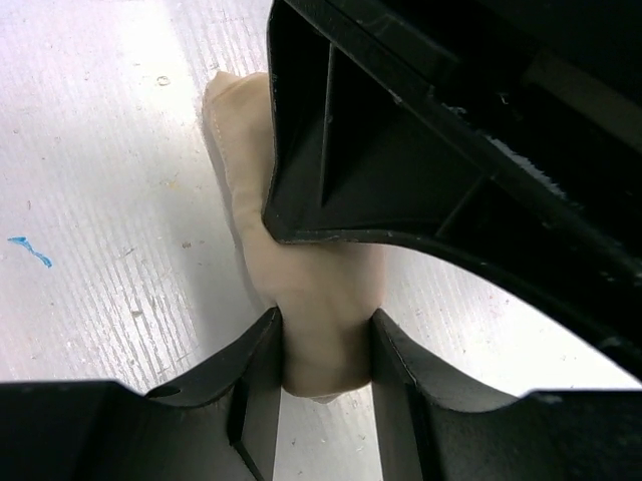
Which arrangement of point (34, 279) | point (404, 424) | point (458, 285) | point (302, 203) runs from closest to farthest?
point (404, 424) < point (302, 203) < point (34, 279) < point (458, 285)

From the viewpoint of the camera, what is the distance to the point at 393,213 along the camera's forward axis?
8.8 cm

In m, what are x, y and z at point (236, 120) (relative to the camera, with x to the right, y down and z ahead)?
(-0.035, -0.048, 0.149)

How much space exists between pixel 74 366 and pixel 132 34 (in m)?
0.129

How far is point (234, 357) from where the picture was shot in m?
0.092

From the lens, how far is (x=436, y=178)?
0.248 ft

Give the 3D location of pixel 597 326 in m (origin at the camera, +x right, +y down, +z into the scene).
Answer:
(0.033, 0.010, 0.048)

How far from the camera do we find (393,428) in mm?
94

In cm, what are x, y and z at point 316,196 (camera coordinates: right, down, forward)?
(-0.4, -1.4, 11.4)

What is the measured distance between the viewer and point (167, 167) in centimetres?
15.5

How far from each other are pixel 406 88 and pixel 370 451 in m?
0.165

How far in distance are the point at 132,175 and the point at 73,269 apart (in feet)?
0.135

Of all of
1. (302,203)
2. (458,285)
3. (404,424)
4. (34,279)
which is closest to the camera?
(404,424)

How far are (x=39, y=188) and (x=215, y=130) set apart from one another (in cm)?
6.7

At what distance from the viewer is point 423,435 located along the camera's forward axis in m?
0.066

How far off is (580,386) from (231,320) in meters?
0.187

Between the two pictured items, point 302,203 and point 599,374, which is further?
point 599,374

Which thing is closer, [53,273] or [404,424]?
[404,424]

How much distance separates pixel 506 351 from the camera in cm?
19.7

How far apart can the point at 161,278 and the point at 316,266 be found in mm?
66

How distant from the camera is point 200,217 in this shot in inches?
6.22

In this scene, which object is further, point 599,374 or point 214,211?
point 599,374

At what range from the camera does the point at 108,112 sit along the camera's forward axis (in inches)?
5.86
